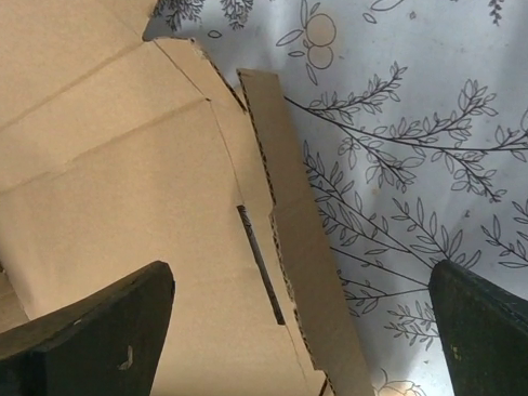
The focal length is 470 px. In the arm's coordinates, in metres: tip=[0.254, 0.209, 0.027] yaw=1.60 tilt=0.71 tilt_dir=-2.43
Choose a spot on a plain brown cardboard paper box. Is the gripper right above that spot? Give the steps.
Plain brown cardboard paper box: pixel (81, 128)
Where the gripper would land: (301, 269)
Error right in the picture ~ -0.111 m
Error up in the picture ~ 0.035 m
Picture right, in the arm's axes = (cos(yaw), sin(yaw)) = (cos(1.60), sin(1.60)) = (-0.029, 1.000)
Picture up, in the arm's axes = (-sin(yaw), cos(yaw)) = (-1.000, -0.029)
Move = error right * picture right + error up * picture up = -0.111 * (-0.029, 1.000) + 0.035 * (-1.000, -0.029) = (-0.032, -0.112) m
Target = tip + move = (0.254, 0.209) + (-0.032, -0.112) = (0.222, 0.097) m
Length of the move = sqrt((-0.032)**2 + (-0.112)**2) = 0.116 m
Lined up (within 0.02 m)? 0.116 >= 0.02, so no
